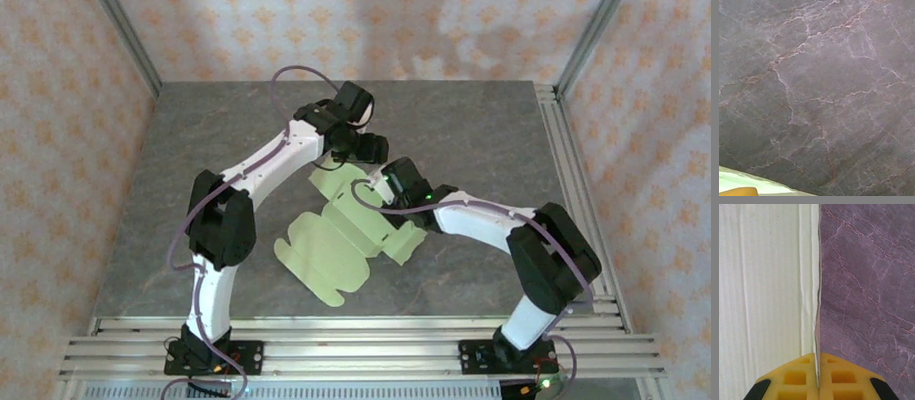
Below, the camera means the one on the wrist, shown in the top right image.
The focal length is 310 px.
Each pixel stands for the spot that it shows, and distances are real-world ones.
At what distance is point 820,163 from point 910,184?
0.245 ft

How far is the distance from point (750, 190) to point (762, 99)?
0.126 m

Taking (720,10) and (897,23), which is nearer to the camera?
(720,10)

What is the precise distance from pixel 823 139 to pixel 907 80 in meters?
0.079

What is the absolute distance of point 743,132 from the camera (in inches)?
8.42

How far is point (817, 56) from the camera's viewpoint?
219 mm

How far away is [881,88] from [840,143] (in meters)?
0.051

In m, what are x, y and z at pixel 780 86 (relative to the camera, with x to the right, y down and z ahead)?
(-0.024, -0.008, 0.216)

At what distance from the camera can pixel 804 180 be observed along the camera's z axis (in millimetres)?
223

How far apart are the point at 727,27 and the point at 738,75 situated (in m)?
0.032

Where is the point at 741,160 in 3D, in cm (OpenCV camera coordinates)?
(-5.0, 4.1, 21.5)

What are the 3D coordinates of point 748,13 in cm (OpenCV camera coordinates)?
(-4.5, -5.7, 20.9)

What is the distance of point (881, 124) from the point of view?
0.758 feet

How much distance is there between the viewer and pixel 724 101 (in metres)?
0.211

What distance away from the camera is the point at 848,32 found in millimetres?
222

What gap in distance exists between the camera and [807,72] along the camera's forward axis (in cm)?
21.9

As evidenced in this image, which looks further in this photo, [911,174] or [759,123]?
[911,174]

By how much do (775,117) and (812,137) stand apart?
3.0 centimetres

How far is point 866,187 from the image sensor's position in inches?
9.13

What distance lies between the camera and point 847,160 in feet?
0.748
